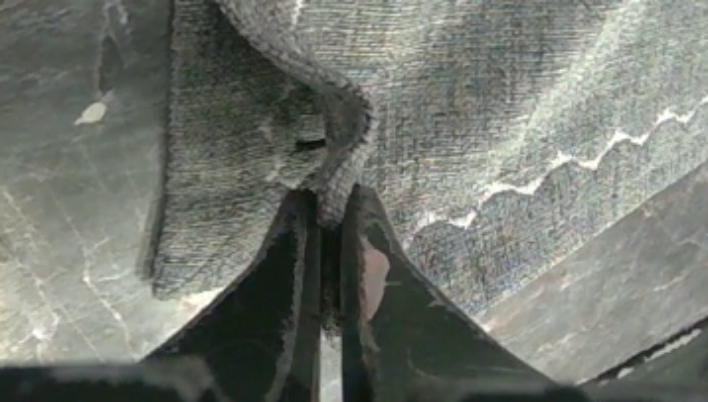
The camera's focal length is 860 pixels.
Is pixel column 402, row 343 farther from the camera than pixel column 297, row 96, or is it the other way around? Use a full sentence.
Given pixel column 402, row 343 and pixel column 297, row 96, the farther one from the lens is pixel column 297, row 96.
Check: pixel column 52, row 131 nearer than 8 cm to camera?
No.
Camera-wise, pixel column 14, row 72 or pixel column 570, row 167, which is closer? Use a full sentence.
Of pixel column 14, row 72 and pixel column 570, row 167, the shallower in depth is pixel column 14, row 72.
How far back from the lens is pixel column 22, row 34 (cm)? Use a full sentence.
The camera is separated from pixel column 22, row 34 by 11.5 cm.
Find the depth of pixel column 16, row 264. (in cm) Tell me briefly.
Pixel column 16, row 264 sits 13.9 cm from the camera.
Can you measure pixel column 570, row 167 to pixel column 297, row 96 (cm)? Use a full sentence.
The real-world distance between pixel column 570, row 167 and pixel column 297, row 96 is approximately 9.4 cm.
